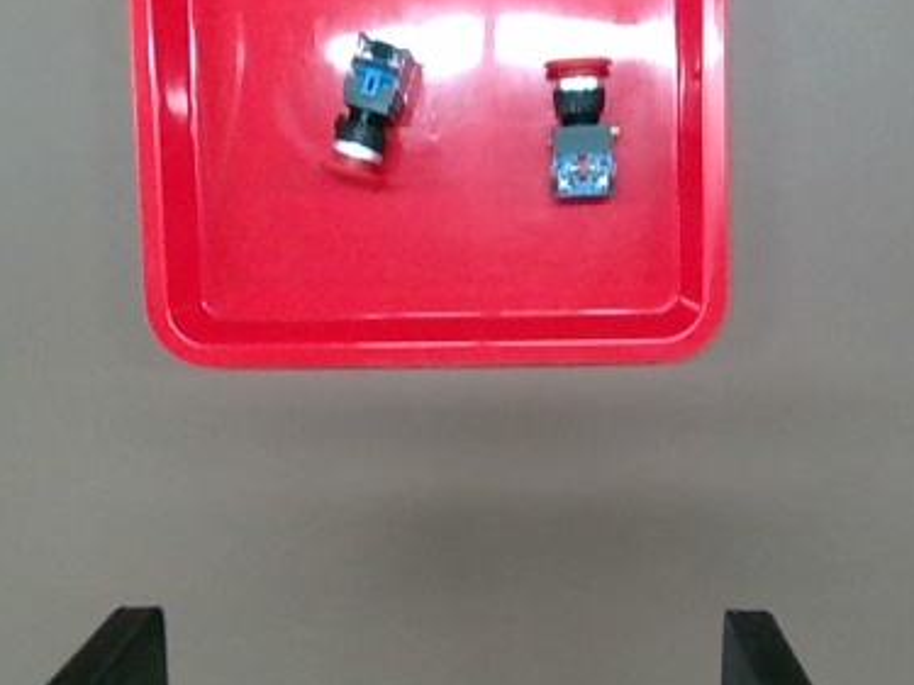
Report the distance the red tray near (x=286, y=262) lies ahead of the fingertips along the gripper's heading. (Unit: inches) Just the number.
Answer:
15.9
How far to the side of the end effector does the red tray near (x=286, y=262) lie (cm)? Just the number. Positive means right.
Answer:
-12.2
